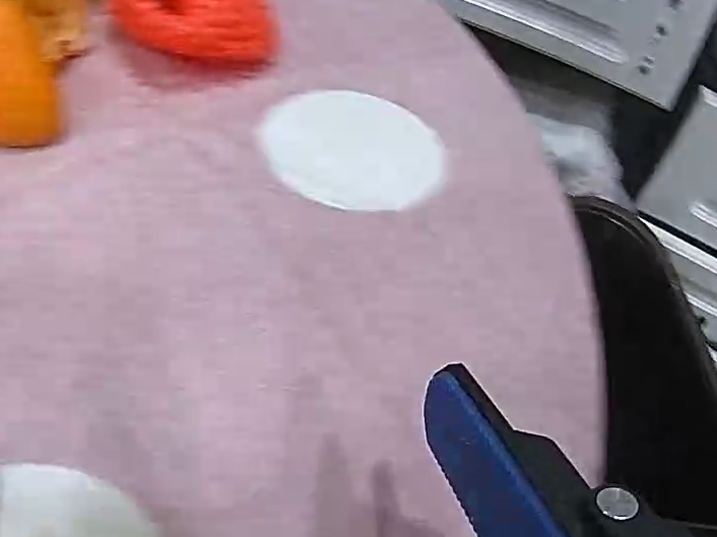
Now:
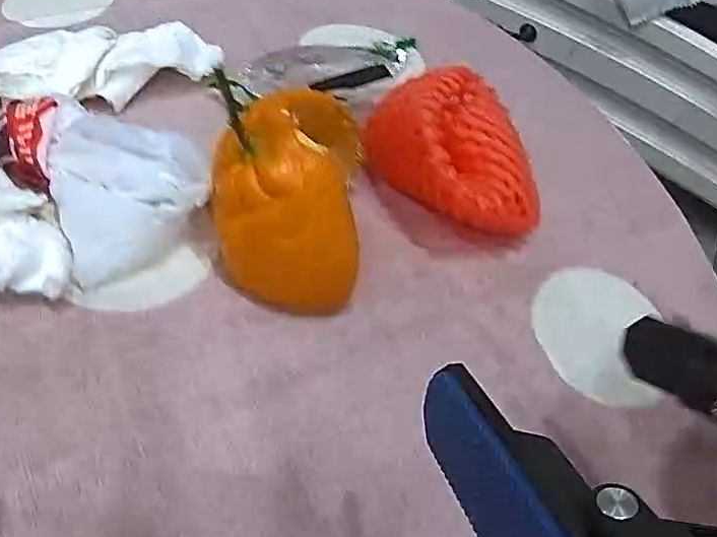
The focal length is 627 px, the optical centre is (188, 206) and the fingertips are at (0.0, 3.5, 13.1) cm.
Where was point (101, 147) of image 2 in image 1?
out of view
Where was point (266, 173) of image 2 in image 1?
out of view
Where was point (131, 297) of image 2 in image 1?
out of view
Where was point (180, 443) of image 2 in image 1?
out of view
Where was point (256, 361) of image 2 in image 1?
out of view
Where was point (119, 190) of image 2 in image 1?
out of view
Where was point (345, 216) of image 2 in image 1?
[33, 54]
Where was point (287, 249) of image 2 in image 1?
out of view
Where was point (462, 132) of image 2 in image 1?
out of view
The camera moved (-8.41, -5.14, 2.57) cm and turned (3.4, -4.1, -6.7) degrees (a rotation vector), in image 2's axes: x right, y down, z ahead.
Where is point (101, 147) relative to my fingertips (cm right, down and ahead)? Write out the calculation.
Match in image 1: out of view, so can't triangulate
Depth ~ 23.1 cm
Right of the camera = (x - centre x) * depth / focal length = (101 - 188) * 23.1 / 627 = -3.2 cm
Down from the camera = (y - centre y) * depth / focal length = (147 - 206) * 23.1 / 627 = -2.2 cm
Offset = (right, down, depth) - fingertips = (-3.2, -2.2, 23.1) - (0.0, 3.5, 13.1) = (-3.2, -5.7, 10.0) cm
Between the fingers? no
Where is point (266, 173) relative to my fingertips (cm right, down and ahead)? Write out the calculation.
Match in image 1: out of view, so can't triangulate
Depth ~ 19.1 cm
Right of the camera = (x - centre x) * depth / focal length = (266 - 188) * 19.1 / 627 = 2.4 cm
Down from the camera = (y - centre y) * depth / focal length = (173 - 206) * 19.1 / 627 = -1.0 cm
Offset = (right, down, depth) - fingertips = (2.4, -1.0, 19.1) - (0.0, 3.5, 13.1) = (2.4, -4.5, 6.0) cm
Between the fingers? no
